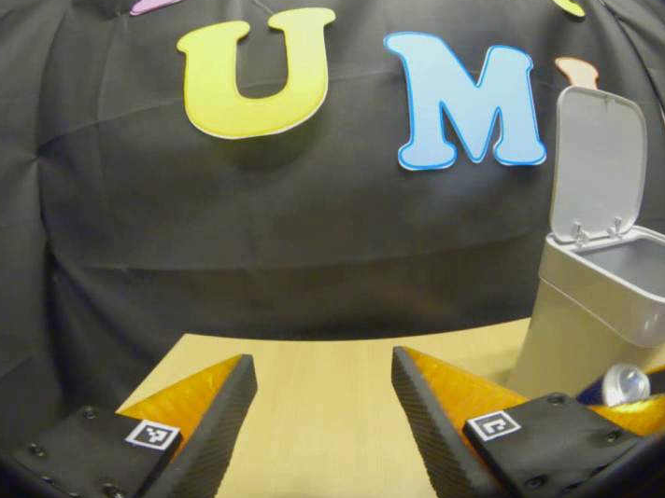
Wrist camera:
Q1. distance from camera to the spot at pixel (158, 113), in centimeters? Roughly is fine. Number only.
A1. 49

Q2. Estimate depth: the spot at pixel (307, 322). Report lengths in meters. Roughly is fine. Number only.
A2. 0.62

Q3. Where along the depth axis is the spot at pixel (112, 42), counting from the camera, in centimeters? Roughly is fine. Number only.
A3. 42

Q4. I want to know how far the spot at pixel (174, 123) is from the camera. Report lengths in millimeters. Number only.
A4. 496

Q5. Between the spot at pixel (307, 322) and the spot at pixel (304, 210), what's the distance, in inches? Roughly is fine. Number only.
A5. 11

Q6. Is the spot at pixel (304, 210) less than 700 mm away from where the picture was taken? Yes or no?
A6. yes

